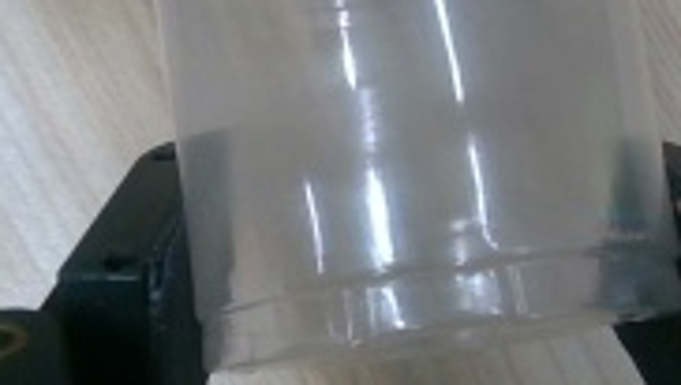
What depth does the camera see the surface at (218, 80) at? (in centimeters) Roughly is fine.
Answer: ~8 centimeters
What's the z-distance of the surface at (368, 229) from the camera? (in centimeters) Roughly is fine.
Answer: ~8 centimeters
Quick sanity check: the surface at (260, 65) more than 4 centimeters out from the camera?
Answer: yes
